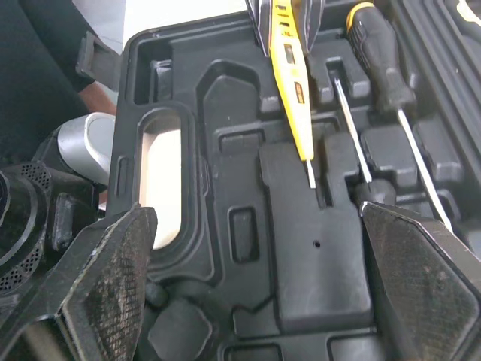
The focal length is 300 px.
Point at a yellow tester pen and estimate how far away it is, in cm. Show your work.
Position in the image: (284, 47)
Opposite edges: (281, 96), (308, 91)
Size in the image = sqrt((308 - 281)^2 + (96 - 91)^2) = 27 px
Actual size ≈ 1.6 cm
Distance = focal length * actual size / size in the image = 300 * 1.6 / 27 = 17.8 cm
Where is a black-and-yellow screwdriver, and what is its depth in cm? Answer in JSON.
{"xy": [371, 35], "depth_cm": 17.6}
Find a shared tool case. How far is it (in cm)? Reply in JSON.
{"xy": [263, 272], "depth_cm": 14.3}
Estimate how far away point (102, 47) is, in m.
0.185
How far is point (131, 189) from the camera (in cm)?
15.6
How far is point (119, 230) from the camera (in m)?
0.073
